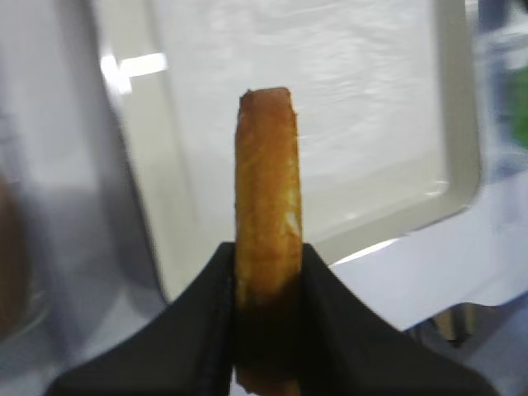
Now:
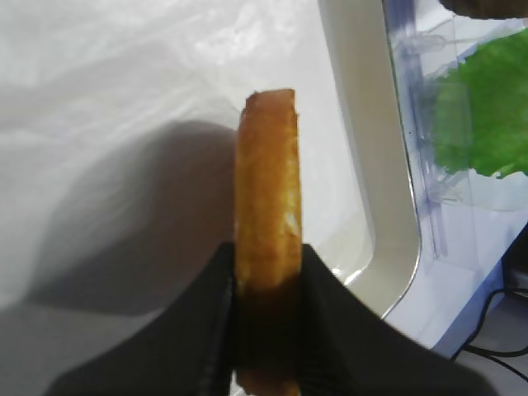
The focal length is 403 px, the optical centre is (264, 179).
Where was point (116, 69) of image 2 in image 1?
[300, 21]
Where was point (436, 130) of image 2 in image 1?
[509, 107]
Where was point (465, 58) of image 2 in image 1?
out of view
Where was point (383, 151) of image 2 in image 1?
[456, 103]
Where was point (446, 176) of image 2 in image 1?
[519, 146]
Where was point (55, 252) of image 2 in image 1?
hidden
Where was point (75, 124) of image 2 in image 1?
[278, 43]
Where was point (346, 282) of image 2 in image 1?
[422, 200]
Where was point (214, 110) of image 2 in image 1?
[344, 53]
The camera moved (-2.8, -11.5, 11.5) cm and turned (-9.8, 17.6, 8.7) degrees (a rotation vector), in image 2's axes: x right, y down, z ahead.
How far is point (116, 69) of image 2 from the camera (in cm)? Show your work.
In image 1: (300, 21)
Lens distortion: small
Corrected for the turn = (300, 21) rotated by (9.8, -17.6, -8.7) degrees = (139, -66)
Disparity in y = -66 - 69 = -135 px
Pixels from centre = -66 - 179 = -245 px
Depth = (focal length * move down - pixels from centre * move ahead) / disparity = (403 * (-11.5) - (-245) * 11.5) / (-135) = (-4634.5 - (-2817.5)) / (-135) = -1817 / (-135) = 13.5 cm
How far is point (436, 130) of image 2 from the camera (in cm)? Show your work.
In image 1: (509, 107)
Lens distortion: small
Corrected for the turn = (509, 107) rotated by (9.8, -17.6, -8.7) degrees = (353, 21)
Disparity in y = 21 - 130 = -109 px
Pixels from centre = 21 - 179 = -158 px
Depth = (focal length * move down - pixels from centre * move ahead) / disparity = (403 * (-11.5) - (-158) * 11.5) / (-109) = (-4634.5 - (-1817)) / (-109) = -2817.5 / (-109) = 25.8 cm
